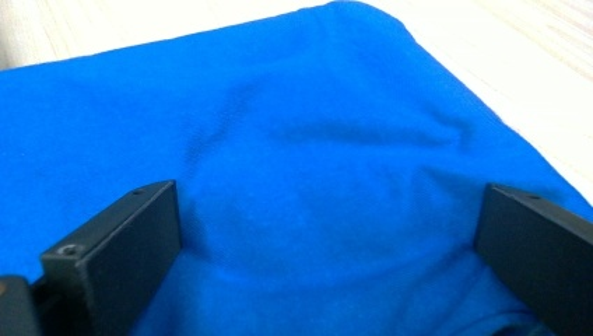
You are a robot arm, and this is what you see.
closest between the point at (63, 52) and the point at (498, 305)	the point at (498, 305)
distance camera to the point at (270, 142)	10 centimetres
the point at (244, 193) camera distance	9 centimetres
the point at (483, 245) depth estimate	8 centimetres
